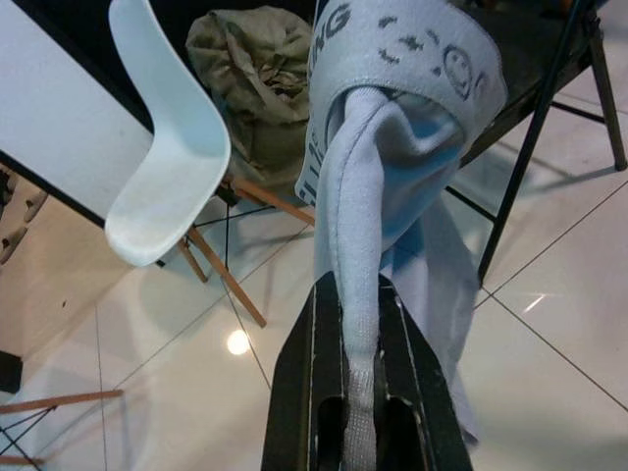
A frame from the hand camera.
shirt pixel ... (387, 147)
